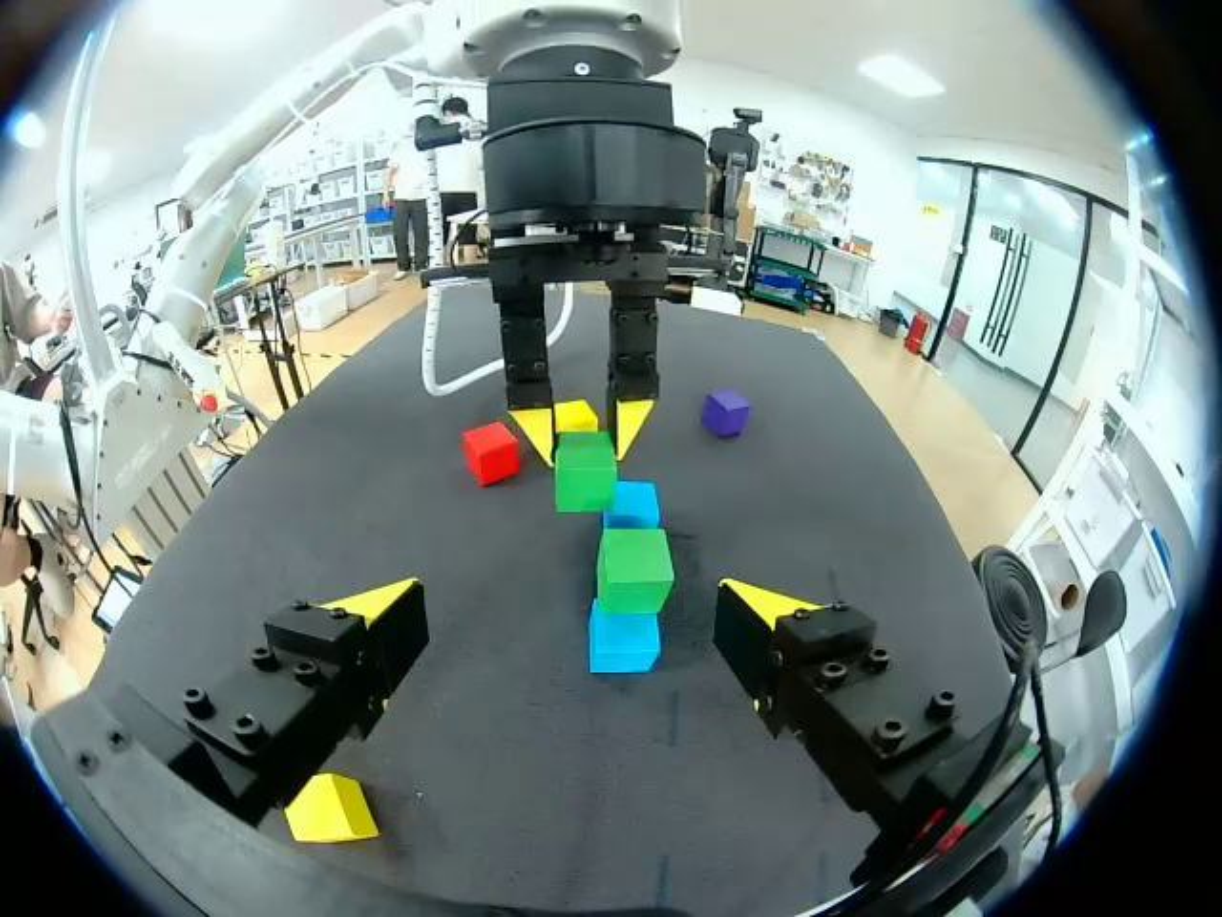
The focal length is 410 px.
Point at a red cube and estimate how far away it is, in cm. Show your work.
Location: (493, 457)
Opposite edges: (485, 427), (501, 480)
Span in the image = sqrt((501 - 485)**2 + (480 - 427)**2) = 55 px
Actual span ~ 4.0 cm
Depth = focal length * actual span / span in the image = 410 * 4.0 / 55 = 29.8 cm
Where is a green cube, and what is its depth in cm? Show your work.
Location: (634, 554)
Opposite edges: (598, 572), (673, 572)
Span in the image = 673 - 598 = 75 px
Actual span ~ 3.2 cm
Depth = focal length * actual span / span in the image = 410 * 3.2 / 75 = 17.5 cm
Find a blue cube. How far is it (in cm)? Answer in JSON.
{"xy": [625, 640], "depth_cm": 16.8}
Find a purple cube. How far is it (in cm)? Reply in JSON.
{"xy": [728, 409], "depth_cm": 33.5}
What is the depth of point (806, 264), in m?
3.541
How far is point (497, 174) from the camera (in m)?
0.090
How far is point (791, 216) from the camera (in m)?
3.428
